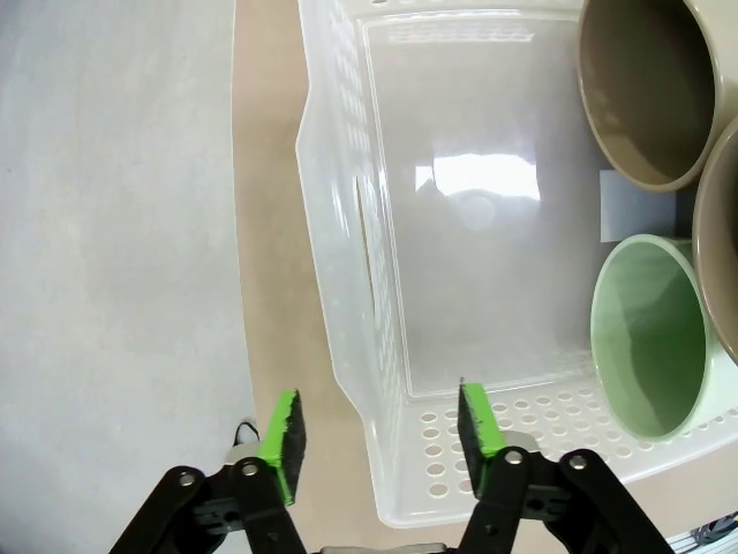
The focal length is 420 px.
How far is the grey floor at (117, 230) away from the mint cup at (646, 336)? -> My estimate is 103.4 cm.
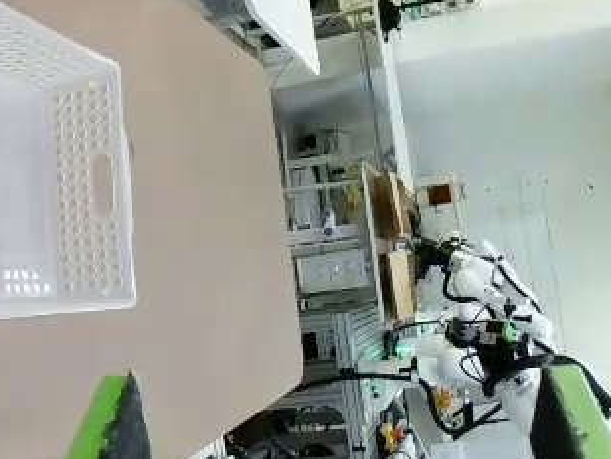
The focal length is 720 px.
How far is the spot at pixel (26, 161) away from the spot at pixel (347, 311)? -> My estimate is 228.1 cm.
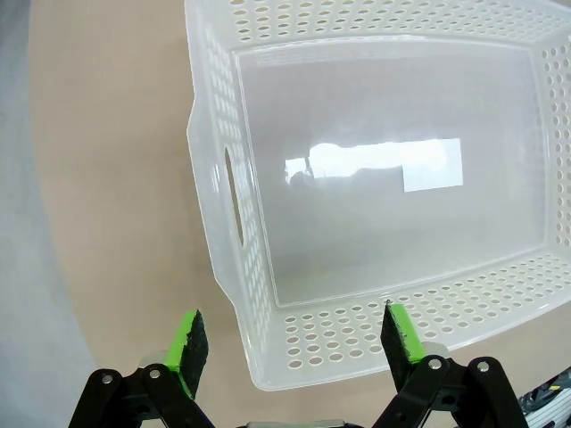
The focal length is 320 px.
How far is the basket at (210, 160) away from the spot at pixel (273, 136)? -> My estimate is 7.8 cm.
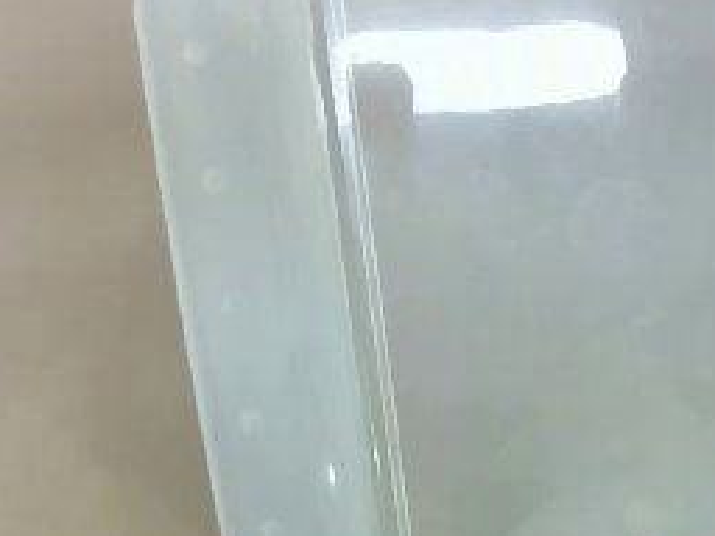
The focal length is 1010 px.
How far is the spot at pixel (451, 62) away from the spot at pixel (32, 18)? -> My estimate is 7.5 cm.
